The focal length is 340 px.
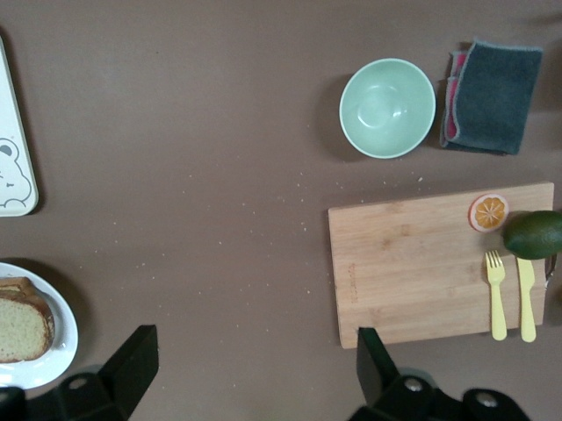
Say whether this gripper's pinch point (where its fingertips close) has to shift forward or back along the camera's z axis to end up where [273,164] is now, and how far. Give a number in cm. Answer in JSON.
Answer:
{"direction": "forward", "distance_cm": 32.8}

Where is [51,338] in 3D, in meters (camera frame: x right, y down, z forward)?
(-0.353, 0.193, 0.512)

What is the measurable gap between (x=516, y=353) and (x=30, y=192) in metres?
0.82

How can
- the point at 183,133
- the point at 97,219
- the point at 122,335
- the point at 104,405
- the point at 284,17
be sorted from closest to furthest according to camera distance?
the point at 104,405 < the point at 284,17 < the point at 183,133 < the point at 97,219 < the point at 122,335

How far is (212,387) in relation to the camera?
59.2 centimetres

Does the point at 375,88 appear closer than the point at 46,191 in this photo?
Yes

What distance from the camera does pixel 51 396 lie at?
3.99 inches

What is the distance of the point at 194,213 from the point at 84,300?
0.24m

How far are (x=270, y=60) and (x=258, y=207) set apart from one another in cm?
20.4

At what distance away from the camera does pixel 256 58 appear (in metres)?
0.45

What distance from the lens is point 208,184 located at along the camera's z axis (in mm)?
498

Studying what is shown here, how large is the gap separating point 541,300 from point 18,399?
2.170 feet

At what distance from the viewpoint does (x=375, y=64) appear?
1.347ft

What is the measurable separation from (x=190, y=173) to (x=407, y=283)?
1.215 ft

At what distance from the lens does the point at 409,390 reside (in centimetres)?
10.1

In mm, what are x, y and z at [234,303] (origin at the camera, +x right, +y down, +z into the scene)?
(-80, 147, 548)

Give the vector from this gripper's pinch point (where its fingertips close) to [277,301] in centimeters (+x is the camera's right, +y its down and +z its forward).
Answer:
(0.1, 8.4, 38.4)

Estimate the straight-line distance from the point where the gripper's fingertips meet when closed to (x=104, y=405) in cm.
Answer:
8.0

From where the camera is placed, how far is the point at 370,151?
0.45 metres

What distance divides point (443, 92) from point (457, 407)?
0.46 metres

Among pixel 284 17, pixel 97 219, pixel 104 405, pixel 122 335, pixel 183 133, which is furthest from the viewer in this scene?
pixel 122 335

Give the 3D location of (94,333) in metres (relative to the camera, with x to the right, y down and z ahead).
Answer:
(-0.315, 0.203, 0.562)

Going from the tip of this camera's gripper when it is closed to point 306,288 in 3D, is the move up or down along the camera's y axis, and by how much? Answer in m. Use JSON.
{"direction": "down", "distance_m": 0.063}

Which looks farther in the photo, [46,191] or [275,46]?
[46,191]

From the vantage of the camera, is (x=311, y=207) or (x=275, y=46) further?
(x=311, y=207)

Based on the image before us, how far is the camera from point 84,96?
0.47m

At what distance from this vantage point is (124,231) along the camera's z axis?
51.6cm
